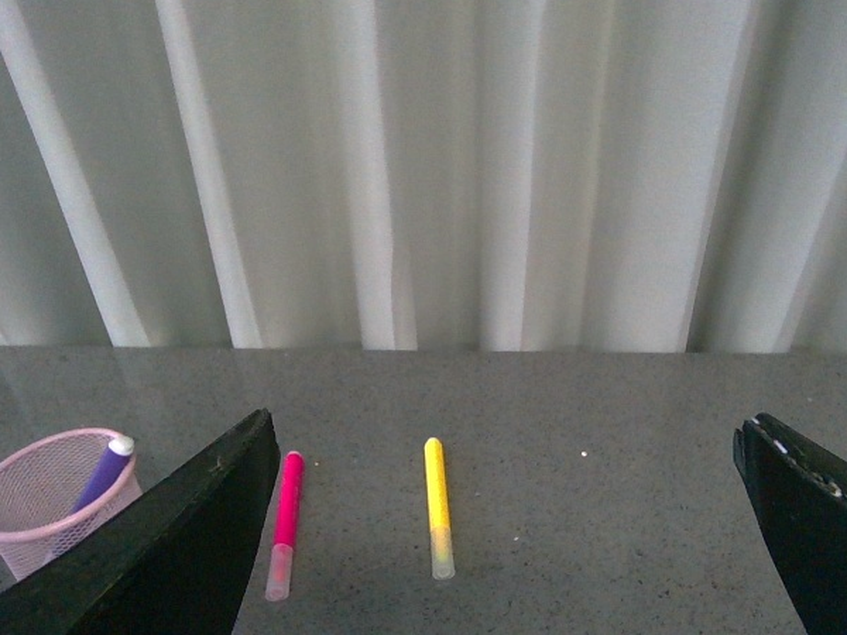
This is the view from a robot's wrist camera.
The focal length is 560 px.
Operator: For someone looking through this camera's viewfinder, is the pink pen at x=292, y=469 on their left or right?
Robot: Left
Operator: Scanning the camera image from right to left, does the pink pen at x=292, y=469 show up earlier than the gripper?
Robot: No
